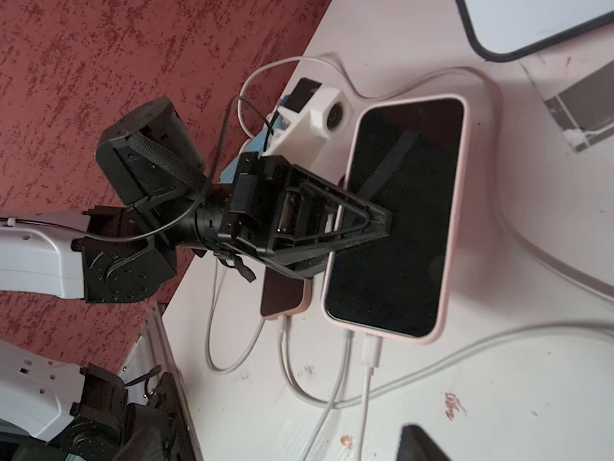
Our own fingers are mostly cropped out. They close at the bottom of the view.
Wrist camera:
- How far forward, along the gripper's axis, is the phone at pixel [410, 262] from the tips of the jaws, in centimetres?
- 13.0 centimetres
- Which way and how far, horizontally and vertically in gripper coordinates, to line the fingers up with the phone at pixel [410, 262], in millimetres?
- right 80 millimetres; down 23 millimetres
